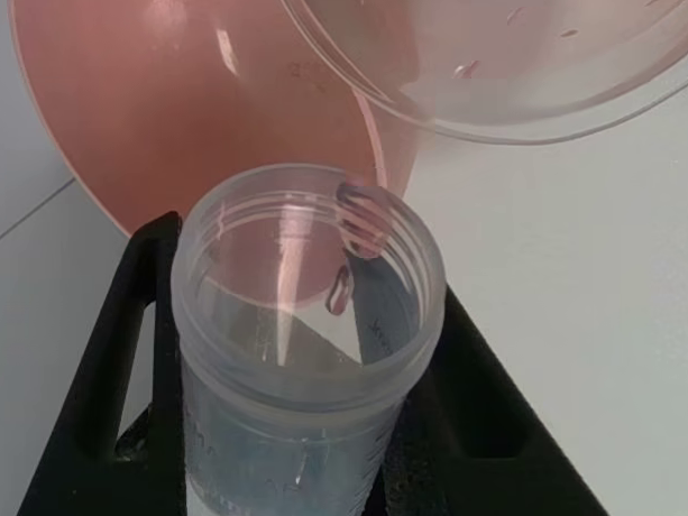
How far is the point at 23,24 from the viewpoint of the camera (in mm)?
236

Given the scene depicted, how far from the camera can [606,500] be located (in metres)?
0.365

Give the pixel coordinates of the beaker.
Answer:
[512, 31]

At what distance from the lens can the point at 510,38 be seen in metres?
0.237

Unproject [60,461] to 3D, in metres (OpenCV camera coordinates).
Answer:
(-0.030, 0.022, 0.073)

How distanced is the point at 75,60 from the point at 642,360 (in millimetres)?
244

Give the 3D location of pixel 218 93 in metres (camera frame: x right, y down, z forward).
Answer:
(-0.051, -0.067, 0.291)

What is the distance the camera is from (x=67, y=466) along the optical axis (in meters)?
0.072

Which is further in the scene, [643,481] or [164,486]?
[643,481]

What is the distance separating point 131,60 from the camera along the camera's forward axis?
273mm

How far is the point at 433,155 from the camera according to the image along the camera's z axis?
288 millimetres

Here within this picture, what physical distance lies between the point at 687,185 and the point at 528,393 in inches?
5.26

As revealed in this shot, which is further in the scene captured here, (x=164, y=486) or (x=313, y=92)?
(x=313, y=92)

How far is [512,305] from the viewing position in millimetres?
316

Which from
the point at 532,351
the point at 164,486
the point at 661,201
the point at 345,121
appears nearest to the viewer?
the point at 164,486

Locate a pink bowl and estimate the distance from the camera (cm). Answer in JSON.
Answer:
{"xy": [175, 65], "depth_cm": 28.1}

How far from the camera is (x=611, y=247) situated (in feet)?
0.896

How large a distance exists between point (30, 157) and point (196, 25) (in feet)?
0.579

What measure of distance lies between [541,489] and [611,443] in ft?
0.933
